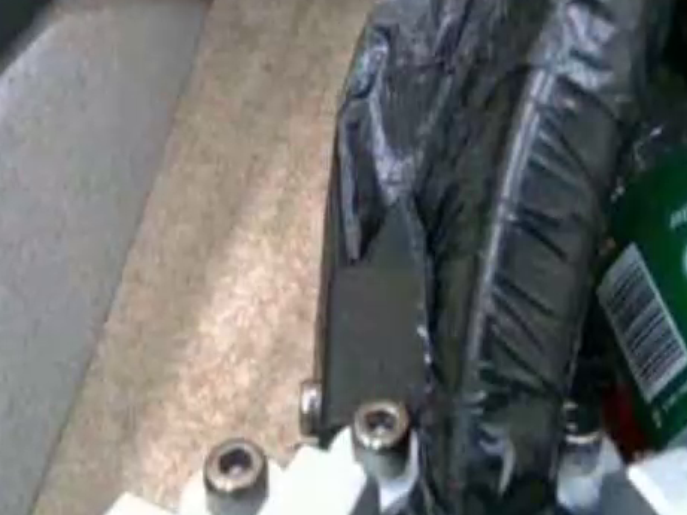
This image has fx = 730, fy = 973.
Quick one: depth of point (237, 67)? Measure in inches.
27.3 in

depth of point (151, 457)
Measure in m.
0.453 m

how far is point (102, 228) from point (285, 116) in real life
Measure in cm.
19.4 cm

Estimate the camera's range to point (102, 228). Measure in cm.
50.9 cm

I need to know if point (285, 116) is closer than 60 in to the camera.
Yes

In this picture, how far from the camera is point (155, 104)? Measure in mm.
603 mm

